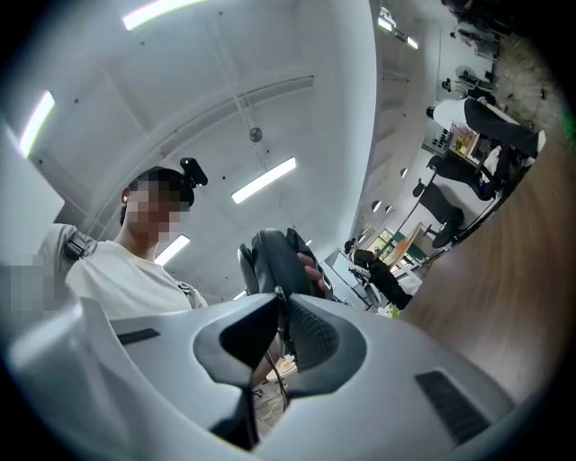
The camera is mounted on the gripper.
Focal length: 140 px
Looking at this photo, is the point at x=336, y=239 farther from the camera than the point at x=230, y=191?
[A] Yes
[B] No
A
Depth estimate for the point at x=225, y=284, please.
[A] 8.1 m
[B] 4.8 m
B
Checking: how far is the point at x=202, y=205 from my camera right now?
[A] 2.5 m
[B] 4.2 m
A
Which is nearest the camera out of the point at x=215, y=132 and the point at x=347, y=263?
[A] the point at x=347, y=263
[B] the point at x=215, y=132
B
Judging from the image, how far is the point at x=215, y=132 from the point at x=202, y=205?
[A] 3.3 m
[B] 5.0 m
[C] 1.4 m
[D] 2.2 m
C
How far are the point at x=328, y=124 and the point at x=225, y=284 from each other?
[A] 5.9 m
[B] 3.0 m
A
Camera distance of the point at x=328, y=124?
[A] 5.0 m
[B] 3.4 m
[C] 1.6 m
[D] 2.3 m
D
